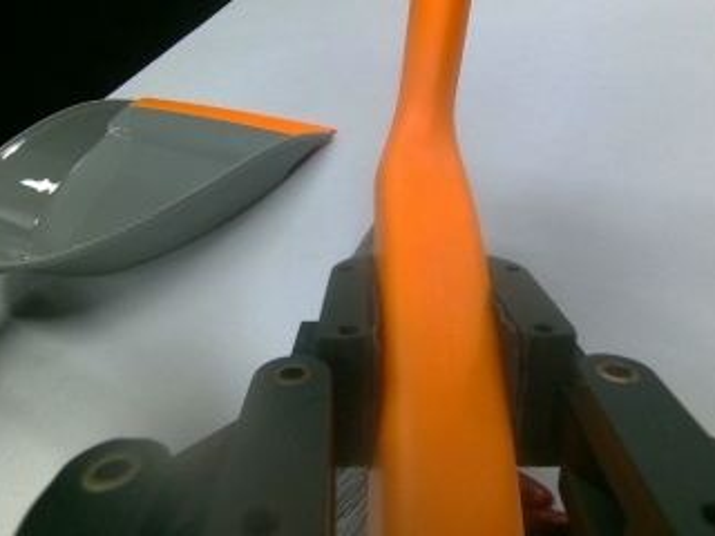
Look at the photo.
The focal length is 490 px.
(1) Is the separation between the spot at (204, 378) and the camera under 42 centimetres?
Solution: Yes.
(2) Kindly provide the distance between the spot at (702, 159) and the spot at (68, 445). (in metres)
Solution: 0.246 metres.
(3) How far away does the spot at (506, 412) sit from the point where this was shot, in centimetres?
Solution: 7.5 centimetres.
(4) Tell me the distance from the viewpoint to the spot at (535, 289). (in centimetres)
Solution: 8.6 centimetres.
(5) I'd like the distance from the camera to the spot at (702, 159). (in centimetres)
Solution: 16.6 centimetres.
